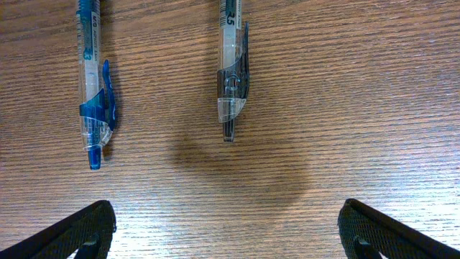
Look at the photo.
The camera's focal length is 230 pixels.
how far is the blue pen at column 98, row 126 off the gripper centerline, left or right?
6.5 cm to the left
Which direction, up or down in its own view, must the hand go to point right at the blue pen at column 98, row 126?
up
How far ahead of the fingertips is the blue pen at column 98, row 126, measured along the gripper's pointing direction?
3.4 cm
